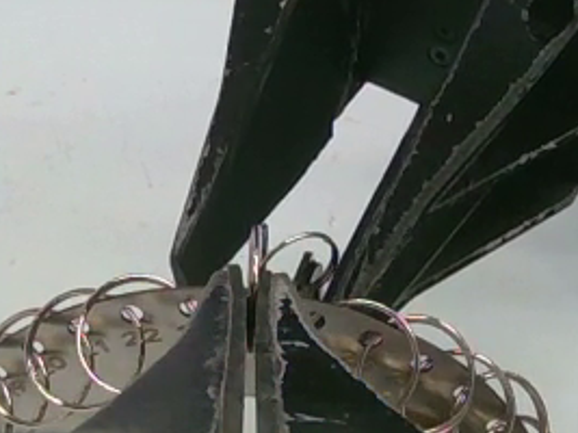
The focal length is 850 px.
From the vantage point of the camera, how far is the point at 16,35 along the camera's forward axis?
766mm

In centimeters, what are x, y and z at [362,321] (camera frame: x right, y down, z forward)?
(1.4, 2.0, 16.3)

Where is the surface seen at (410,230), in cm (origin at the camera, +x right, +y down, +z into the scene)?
(2.3, 0.3, 16.4)

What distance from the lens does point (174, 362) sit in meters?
0.101

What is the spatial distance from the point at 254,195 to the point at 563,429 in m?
0.317

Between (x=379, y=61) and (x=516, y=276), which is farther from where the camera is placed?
(x=516, y=276)

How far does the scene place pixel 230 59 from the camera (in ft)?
0.583

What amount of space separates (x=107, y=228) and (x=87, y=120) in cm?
12.6

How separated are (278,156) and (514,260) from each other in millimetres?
365

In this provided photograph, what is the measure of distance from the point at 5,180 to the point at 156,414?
22.65 inches

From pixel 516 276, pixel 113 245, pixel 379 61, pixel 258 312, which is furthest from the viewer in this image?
pixel 113 245

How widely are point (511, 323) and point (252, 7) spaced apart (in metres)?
0.363

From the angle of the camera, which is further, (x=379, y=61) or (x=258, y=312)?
(x=379, y=61)

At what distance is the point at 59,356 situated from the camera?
178 mm

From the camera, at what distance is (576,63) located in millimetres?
165

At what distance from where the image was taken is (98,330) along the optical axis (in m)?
0.177

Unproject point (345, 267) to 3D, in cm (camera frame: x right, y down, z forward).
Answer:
(1.1, 1.0, 16.5)

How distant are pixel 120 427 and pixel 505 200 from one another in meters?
0.130

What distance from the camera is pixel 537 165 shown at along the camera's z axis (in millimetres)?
191

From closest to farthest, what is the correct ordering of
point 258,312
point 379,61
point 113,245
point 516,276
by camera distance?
point 258,312 < point 379,61 < point 516,276 < point 113,245

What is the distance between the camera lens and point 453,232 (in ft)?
0.607

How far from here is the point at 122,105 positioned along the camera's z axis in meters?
0.676
